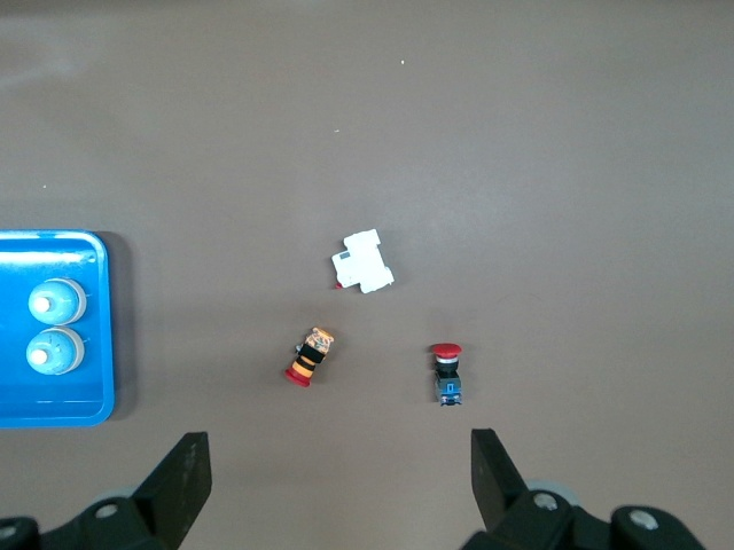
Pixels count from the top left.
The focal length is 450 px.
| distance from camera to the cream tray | Not in frame |
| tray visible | Yes |
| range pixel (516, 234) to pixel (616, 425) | 31 centimetres |
